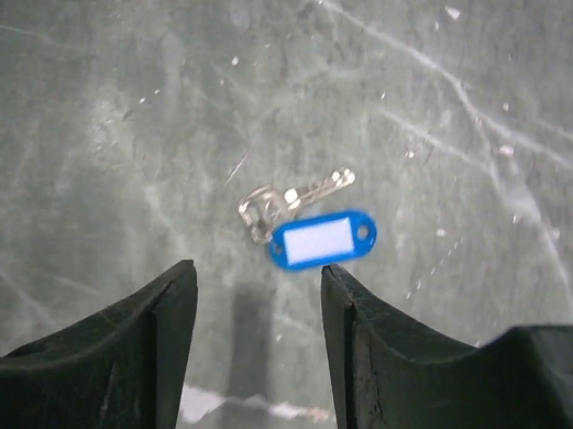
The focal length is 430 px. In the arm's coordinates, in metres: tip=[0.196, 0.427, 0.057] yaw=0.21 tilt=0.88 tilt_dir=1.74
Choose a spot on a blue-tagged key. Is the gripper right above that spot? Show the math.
Blue-tagged key: pixel (322, 240)
Going straight down, the gripper lands at: (263, 255)
Error right in the picture ≈ 0.026 m
Error up in the picture ≈ 0.007 m
Picture right, in the arm's axes = (cos(yaw), sin(yaw)) = (cos(0.21), sin(0.21)) = (0.978, 0.208)
Picture up, in the arm's axes = (-sin(yaw), cos(yaw)) = (-0.208, 0.978)
Move = error right · picture right + error up · picture up = 0.026 · (0.978, 0.208) + 0.007 · (-0.208, 0.978) = (0.024, 0.012) m
New position = tip + move = (0.196, 0.427) + (0.024, 0.012) = (0.220, 0.439) m
Length of the move = √(0.024² + 0.012²) = 0.027 m
Lined up (within 0.02 m)? 0.027 ≥ 0.02, so no
